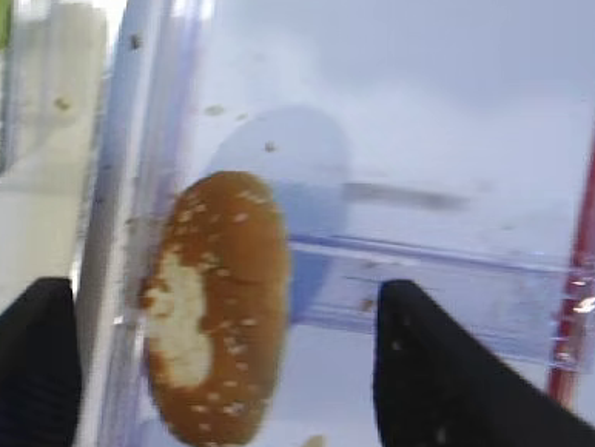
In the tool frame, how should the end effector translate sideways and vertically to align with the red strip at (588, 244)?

right by 140 mm, down by 75 mm

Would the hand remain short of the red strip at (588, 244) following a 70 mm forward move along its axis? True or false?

true

